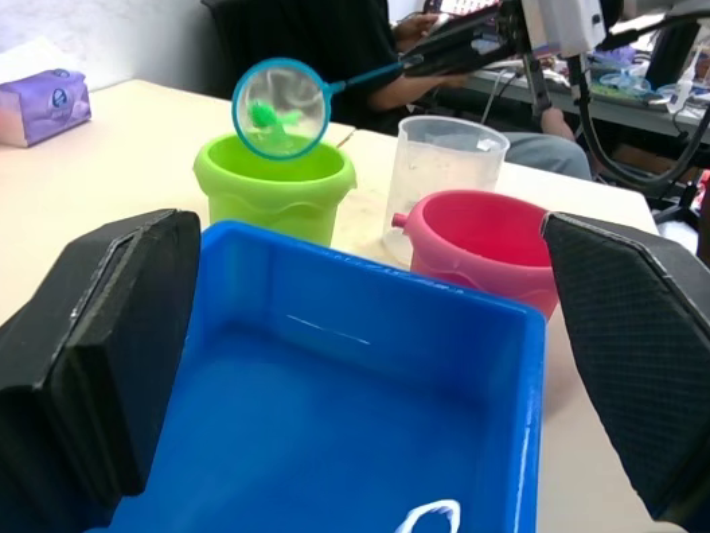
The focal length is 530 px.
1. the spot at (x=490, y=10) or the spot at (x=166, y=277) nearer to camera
spot at (x=166, y=277)
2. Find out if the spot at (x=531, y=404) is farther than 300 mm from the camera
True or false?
False.
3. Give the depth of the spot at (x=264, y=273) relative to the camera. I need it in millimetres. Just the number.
323
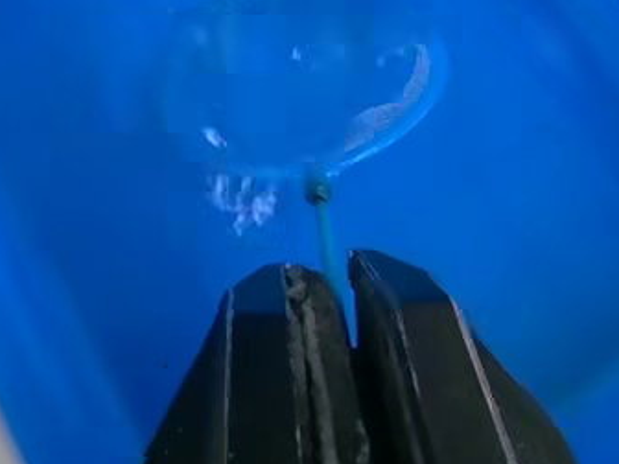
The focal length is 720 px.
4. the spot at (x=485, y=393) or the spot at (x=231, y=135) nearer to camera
spot at (x=485, y=393)
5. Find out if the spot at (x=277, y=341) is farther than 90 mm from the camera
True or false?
False.
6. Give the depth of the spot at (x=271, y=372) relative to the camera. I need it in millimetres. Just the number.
66
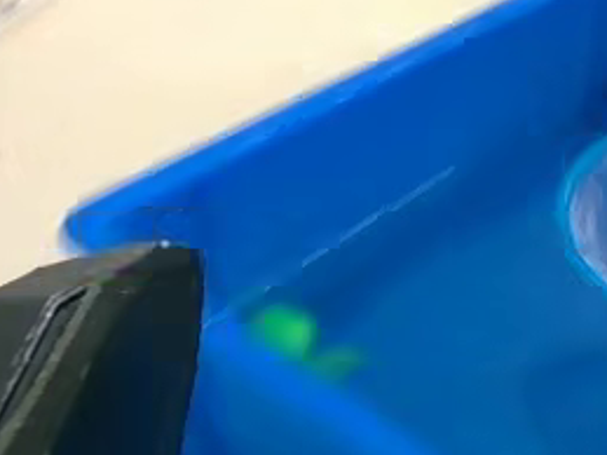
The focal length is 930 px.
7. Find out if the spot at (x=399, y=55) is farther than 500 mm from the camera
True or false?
False.
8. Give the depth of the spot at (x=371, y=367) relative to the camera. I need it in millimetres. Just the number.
299
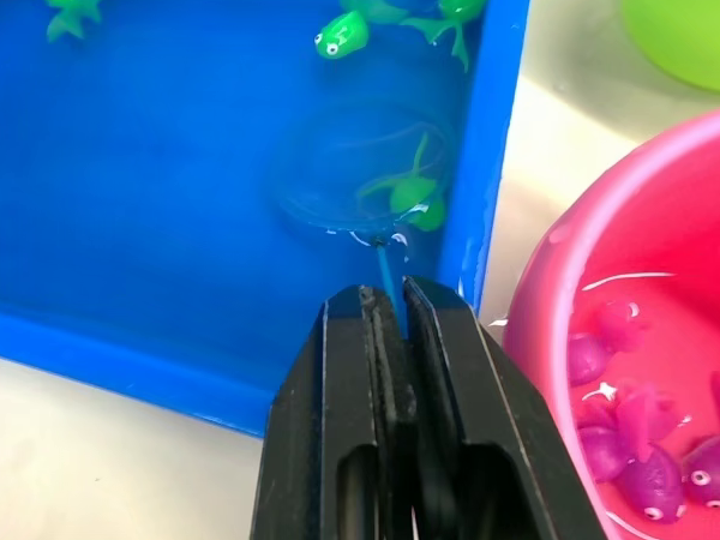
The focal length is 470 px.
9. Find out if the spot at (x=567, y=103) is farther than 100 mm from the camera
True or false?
True.
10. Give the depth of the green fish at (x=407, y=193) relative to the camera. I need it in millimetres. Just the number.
165
